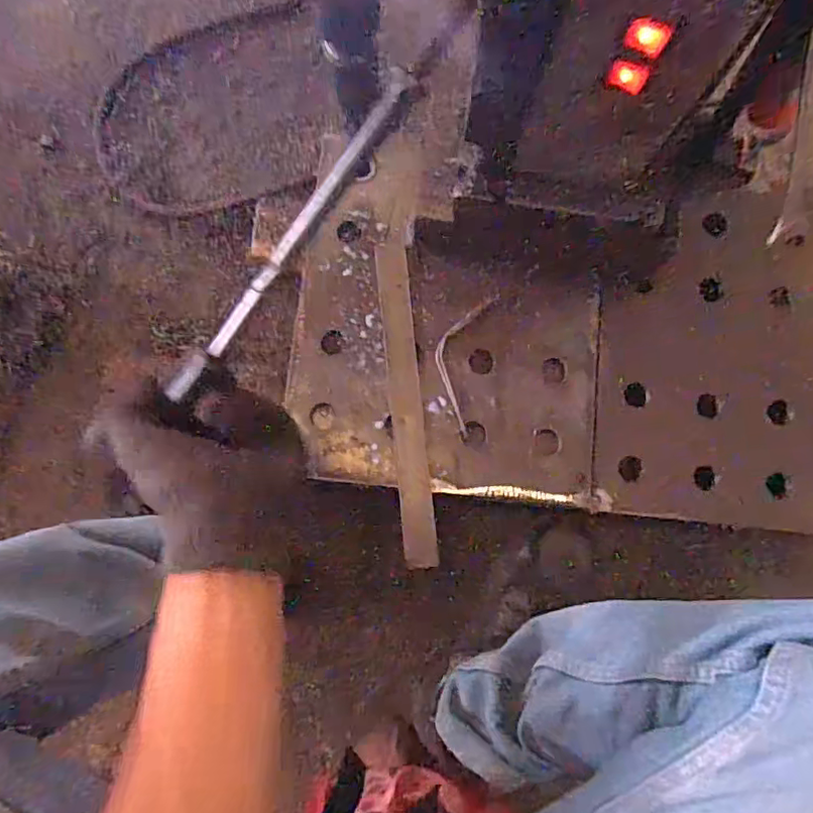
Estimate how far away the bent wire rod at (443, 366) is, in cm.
58.9
